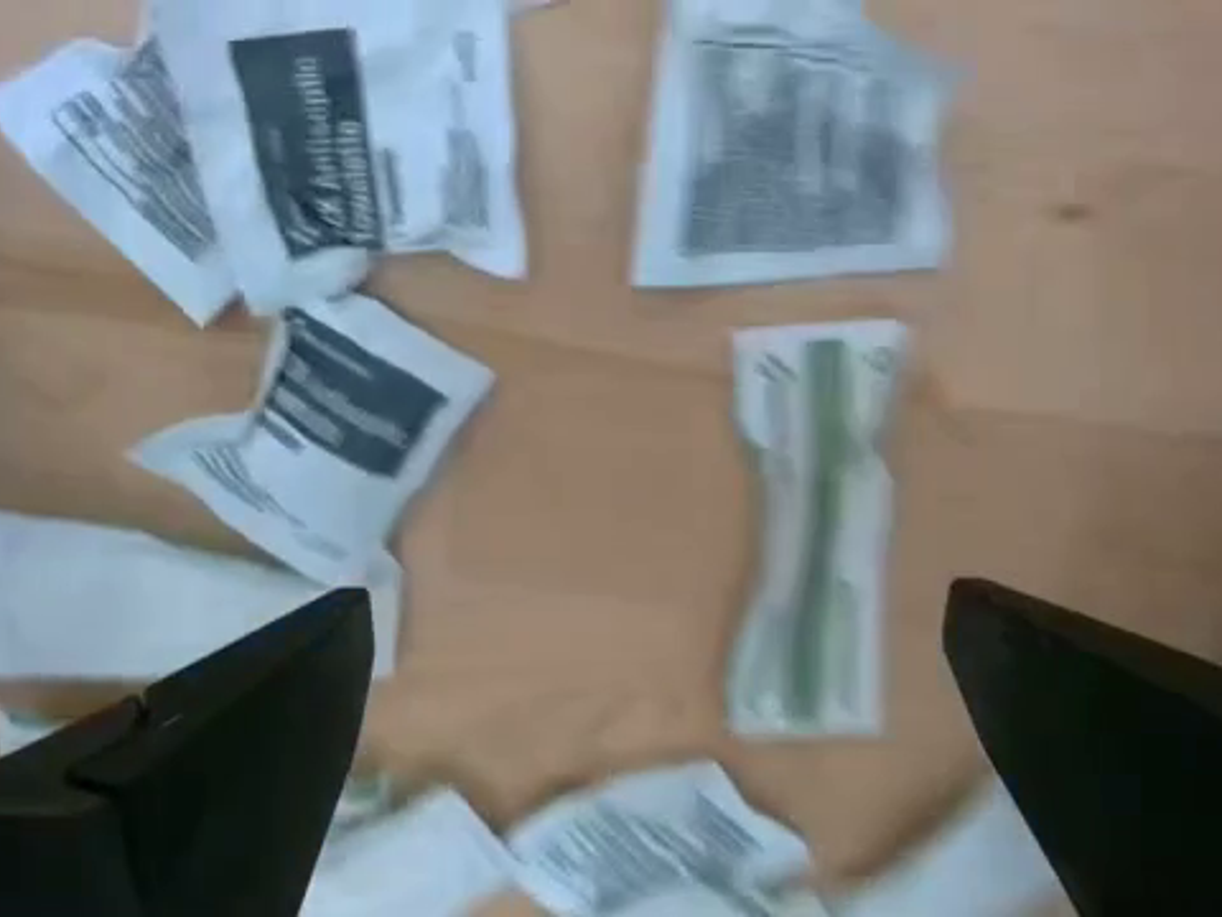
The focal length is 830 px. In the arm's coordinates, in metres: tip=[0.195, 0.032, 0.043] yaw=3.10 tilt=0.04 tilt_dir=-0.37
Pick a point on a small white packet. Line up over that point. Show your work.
Small white packet: at (658, 831)
Spot straight below the gripper: (642, 477)
Error right in the image ≈ 0.004 m
Error up in the image ≈ -0.082 m
Image right, in the arm's axes = (cos(yaw), sin(yaw)) = (cos(3.10), sin(3.10)) = (-0.999, 0.042)
Image up, in the arm's axes = (-sin(yaw), cos(yaw)) = (-0.042, -0.999)
Move = error right × image right + error up × image up = 0.004 × (-0.999, 0.042) + (-0.082) × (-0.042, -0.999) = (-0.001, 0.082) m
Goal = tip + move = (0.195, 0.032) + (-0.001, 0.082) = (0.194, 0.114) m
Distance to move = √((-0.001)² + 0.082²) = 0.082 m
Lined up before moving (within 0.02 m)? 0.082 ≥ 0.02, so no
